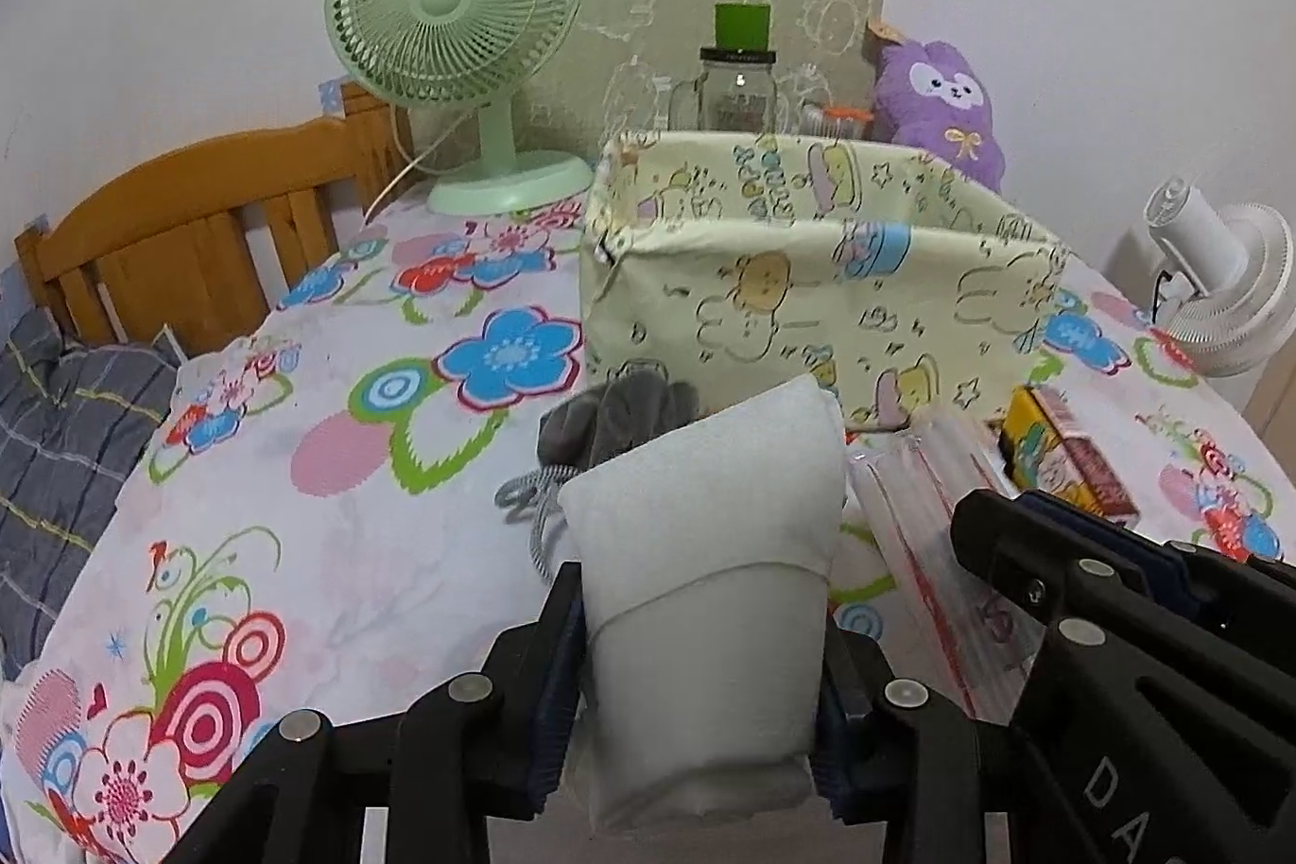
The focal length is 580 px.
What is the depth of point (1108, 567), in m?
0.080
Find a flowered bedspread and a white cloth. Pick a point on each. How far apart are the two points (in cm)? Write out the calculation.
Flowered bedspread: at (305, 543), depth ≈ 20.0 cm
White cloth: at (704, 534), depth ≈ 9.6 cm
Difference across the image ≈ 16.1 cm
Depth difference = 20.0 - 9.6 = 10.4 cm
Distance = √(difference across the image² + depth difference²) = √(16.1² + 10.4²) = 19.2 cm
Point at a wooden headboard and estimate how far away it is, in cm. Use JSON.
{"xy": [200, 273], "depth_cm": 62.7}
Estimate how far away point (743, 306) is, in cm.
20.1
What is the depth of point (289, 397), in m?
0.275
